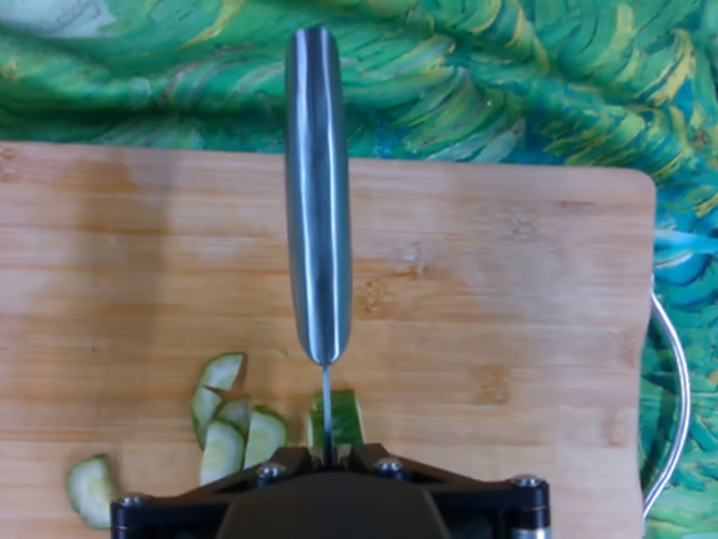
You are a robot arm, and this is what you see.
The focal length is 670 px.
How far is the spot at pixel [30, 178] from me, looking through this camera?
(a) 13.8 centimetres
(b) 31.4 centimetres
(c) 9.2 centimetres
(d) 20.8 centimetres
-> b
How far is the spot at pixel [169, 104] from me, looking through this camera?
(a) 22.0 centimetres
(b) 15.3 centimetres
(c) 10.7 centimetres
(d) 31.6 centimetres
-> d
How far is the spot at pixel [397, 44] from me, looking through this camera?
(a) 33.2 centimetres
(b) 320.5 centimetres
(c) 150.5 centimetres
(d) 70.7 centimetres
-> a
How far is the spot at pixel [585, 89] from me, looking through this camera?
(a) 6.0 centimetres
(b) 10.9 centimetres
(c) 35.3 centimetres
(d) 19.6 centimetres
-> c
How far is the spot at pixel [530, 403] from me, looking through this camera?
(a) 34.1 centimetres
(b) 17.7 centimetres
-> a
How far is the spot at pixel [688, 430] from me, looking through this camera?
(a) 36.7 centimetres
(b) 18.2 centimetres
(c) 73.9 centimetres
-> a
